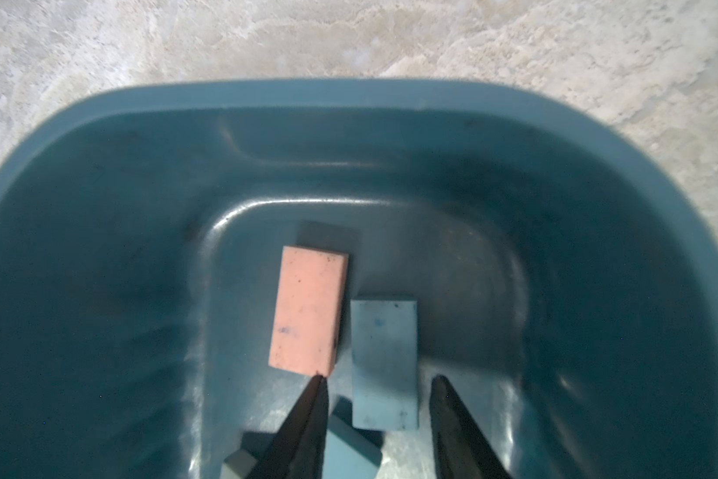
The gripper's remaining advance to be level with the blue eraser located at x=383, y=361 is 1.4 cm.
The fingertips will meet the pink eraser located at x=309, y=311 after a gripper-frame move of 2.8 cm left, 1.0 cm up and 2.4 cm forward.
